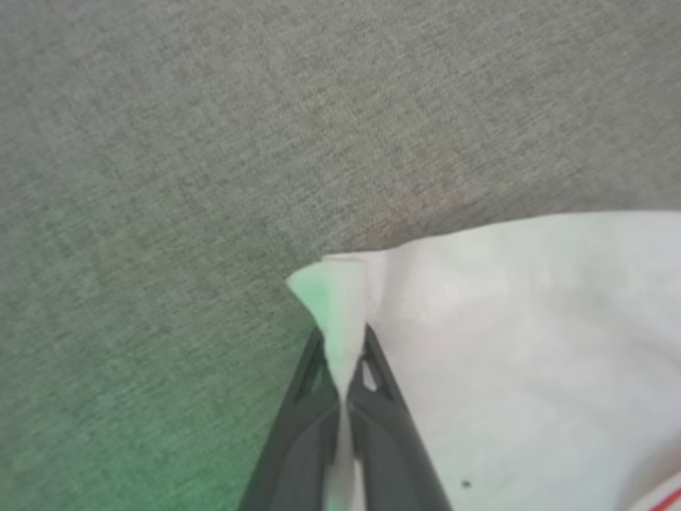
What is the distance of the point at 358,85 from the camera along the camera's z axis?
0.344 feet

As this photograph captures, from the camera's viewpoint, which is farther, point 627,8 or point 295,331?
point 627,8

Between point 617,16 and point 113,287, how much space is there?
0.147m

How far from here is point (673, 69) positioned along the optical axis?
12.2 cm

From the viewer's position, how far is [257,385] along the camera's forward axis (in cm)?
9.2

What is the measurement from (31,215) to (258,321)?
0.051 m

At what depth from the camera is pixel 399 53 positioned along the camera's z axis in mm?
108

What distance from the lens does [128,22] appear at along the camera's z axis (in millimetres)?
99

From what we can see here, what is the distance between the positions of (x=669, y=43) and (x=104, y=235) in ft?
0.516

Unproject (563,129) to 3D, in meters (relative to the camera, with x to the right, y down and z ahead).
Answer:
(0.058, -0.033, 0.113)

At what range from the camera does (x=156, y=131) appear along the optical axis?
0.315 feet

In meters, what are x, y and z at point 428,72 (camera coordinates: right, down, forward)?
(0.022, -0.044, 0.108)

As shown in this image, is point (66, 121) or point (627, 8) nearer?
point (66, 121)

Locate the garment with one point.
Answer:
[539,336]

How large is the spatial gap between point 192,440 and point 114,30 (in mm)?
90

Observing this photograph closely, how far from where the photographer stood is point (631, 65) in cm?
11.9

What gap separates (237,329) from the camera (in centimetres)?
9.3
